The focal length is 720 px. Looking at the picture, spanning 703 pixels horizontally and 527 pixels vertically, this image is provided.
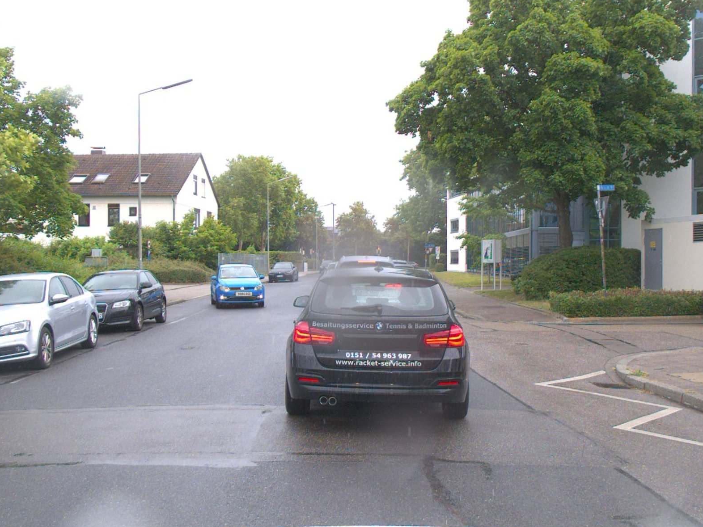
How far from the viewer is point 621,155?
83.3 feet

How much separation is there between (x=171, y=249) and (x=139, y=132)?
21.6 meters

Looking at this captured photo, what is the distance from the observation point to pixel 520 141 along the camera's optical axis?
25.1m

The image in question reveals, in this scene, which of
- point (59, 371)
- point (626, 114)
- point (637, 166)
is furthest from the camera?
point (637, 166)

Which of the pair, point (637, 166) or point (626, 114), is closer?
point (626, 114)

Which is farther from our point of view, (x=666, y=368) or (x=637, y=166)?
(x=637, y=166)

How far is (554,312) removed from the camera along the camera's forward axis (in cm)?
2166

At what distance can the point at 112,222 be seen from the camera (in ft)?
193

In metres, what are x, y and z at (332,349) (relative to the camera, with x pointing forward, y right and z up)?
(6.26, -0.16, -0.71)

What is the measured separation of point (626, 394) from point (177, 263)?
39.4 m

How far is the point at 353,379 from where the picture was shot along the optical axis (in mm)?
6225

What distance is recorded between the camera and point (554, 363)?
11.7 m

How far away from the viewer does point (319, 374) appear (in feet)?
20.4

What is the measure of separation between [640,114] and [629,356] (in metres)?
17.4

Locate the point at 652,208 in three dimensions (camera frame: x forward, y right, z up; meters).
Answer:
(26.84, 11.11, 1.93)

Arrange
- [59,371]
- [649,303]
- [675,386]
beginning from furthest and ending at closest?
[649,303], [59,371], [675,386]

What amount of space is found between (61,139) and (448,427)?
25071 mm

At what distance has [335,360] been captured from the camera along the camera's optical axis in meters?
6.26

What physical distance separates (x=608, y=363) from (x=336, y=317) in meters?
7.17

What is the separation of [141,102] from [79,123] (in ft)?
13.2

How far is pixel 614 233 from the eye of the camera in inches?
1248

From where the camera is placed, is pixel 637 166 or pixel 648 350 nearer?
pixel 648 350

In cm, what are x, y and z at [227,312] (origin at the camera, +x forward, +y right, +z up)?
(2284, -394, -147)
